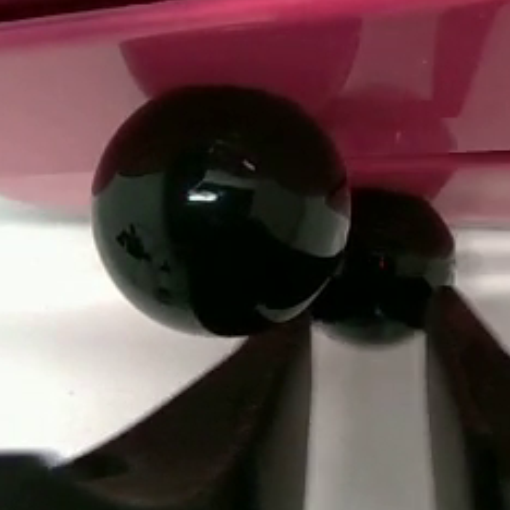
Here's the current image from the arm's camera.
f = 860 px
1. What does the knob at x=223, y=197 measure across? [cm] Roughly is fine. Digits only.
3
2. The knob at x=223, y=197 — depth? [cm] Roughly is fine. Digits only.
9
